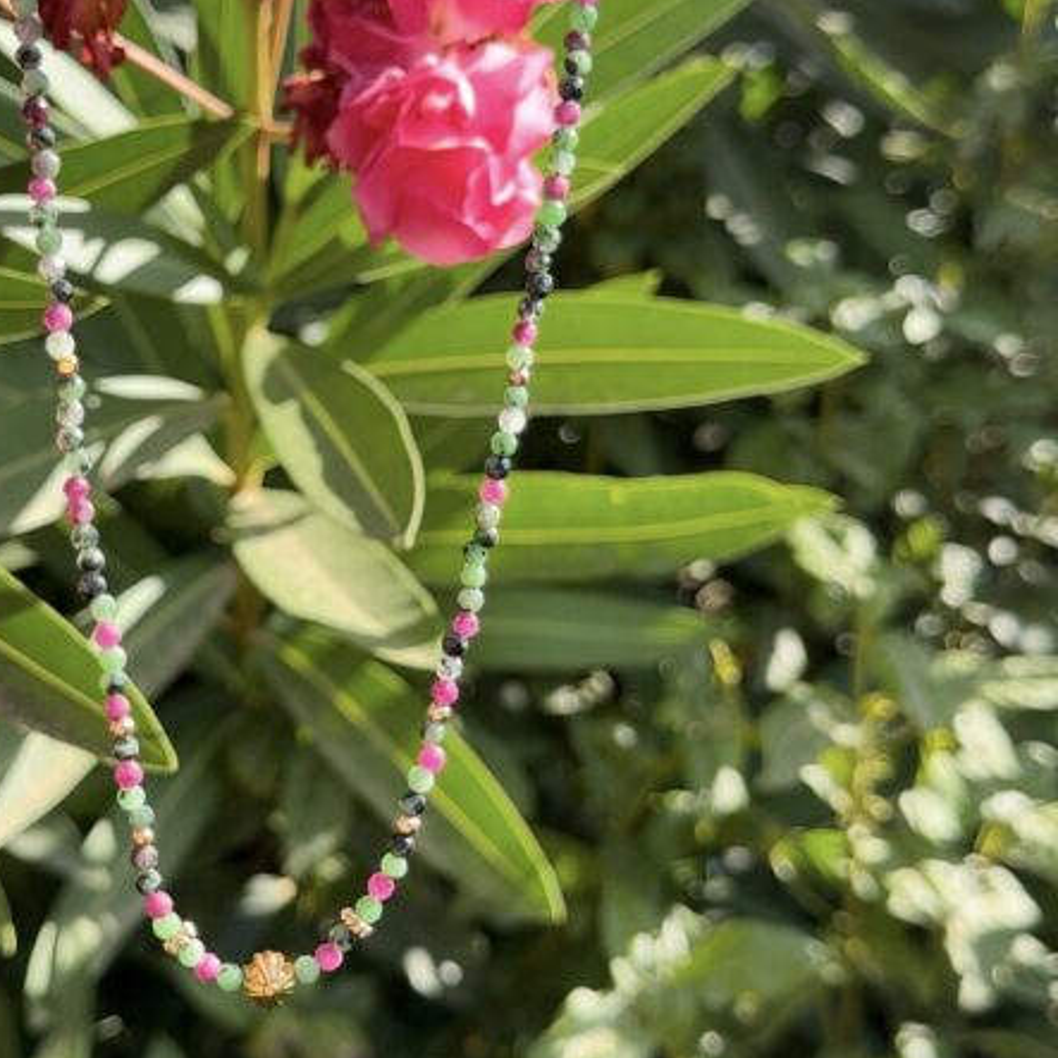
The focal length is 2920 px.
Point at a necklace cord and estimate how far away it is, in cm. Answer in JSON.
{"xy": [514, 359], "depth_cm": 40.2}
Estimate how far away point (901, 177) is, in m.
0.629
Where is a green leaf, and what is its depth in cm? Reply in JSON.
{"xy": [605, 357], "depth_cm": 50.1}
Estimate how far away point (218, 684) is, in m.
0.544
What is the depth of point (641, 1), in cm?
52.5
